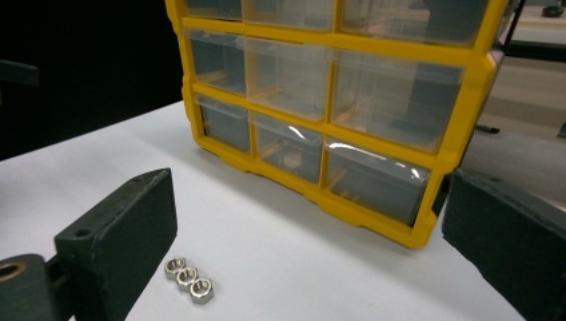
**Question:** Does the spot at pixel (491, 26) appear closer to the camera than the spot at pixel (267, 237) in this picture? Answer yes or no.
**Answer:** Yes

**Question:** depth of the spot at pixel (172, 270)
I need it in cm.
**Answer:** Approximately 29.4 centimeters

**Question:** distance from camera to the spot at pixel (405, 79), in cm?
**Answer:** Approximately 25.5 centimeters

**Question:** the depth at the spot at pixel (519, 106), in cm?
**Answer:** Approximately 115.4 centimeters

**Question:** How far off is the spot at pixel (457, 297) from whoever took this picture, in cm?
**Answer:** Approximately 27.5 centimeters

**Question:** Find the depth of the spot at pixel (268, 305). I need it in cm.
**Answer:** Approximately 27.0 centimeters

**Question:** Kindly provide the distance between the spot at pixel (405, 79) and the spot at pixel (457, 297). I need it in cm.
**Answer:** Approximately 21.1 centimeters

